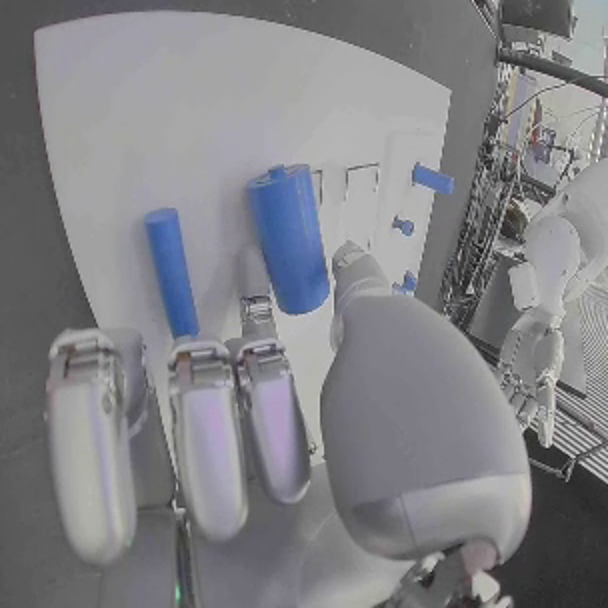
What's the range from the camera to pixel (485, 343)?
68.9 centimetres

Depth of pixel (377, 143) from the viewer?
20.1 centimetres

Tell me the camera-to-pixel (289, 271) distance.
12.9 centimetres

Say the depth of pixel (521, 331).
32.8 centimetres

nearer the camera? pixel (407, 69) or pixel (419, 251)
Pixel (407, 69)

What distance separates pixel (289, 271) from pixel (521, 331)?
39.5 centimetres

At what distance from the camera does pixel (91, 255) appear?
9.2 centimetres

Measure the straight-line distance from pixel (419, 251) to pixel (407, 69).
21.1 centimetres

